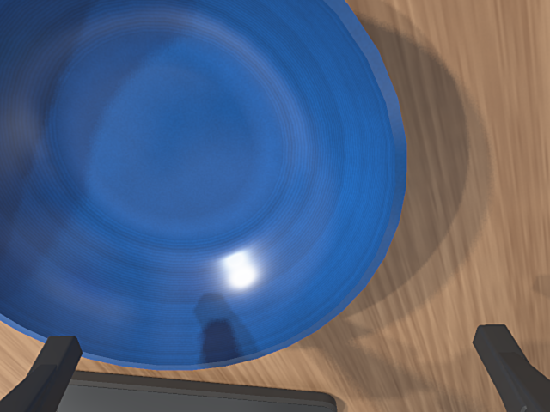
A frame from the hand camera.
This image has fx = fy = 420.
Q: How far does the surface at (225, 336) lie from the point of view of this shot? Measure in centimeters. Return JSON.
A: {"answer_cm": 15.7}
Q: what depth is the bowl at (191, 174) at
Measure in centimeters. Return JSON.
A: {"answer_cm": 15.3}
Q: Estimate the distance between the camera and the surface at (317, 408). Measure in centimeters. Return JSON.
A: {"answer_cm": 22.2}
